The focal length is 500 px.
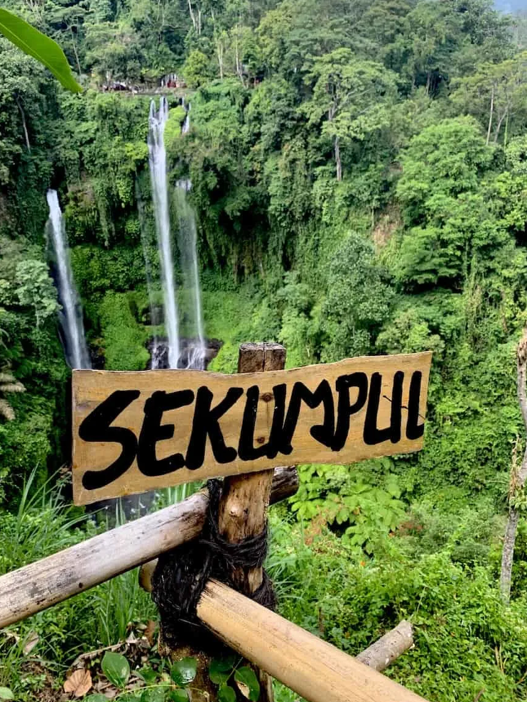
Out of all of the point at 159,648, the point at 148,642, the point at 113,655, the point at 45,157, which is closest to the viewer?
the point at 113,655

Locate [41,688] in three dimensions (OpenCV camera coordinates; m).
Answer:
(-0.69, 1.05, 1.55)

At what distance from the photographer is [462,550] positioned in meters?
5.23

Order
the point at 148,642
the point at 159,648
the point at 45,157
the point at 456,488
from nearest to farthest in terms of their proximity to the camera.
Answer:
the point at 159,648 → the point at 148,642 → the point at 456,488 → the point at 45,157

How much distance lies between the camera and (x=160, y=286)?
505 inches

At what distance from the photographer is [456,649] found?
2.30 metres

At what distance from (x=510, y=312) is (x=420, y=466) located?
2.78 metres

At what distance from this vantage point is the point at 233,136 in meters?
11.2

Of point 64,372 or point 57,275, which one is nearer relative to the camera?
point 64,372

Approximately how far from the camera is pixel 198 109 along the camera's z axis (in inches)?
471

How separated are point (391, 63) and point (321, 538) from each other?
12.4 meters

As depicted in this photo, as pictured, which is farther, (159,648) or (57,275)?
(57,275)

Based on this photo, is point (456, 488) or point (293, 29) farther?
point (293, 29)

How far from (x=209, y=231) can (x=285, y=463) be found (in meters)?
12.0

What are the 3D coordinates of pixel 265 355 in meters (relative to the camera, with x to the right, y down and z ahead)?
(0.00, 0.01, 1.03)

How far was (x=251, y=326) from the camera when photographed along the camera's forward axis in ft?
39.7

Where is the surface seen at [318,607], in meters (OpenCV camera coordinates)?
(0.26, 1.22, 2.37)

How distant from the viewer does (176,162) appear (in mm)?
11897

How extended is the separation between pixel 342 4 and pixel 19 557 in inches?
576

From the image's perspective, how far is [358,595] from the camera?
2.53 m

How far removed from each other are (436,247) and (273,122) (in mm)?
4867

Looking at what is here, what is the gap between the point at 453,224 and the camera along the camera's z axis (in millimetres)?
7917

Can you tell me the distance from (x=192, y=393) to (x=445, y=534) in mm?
5883
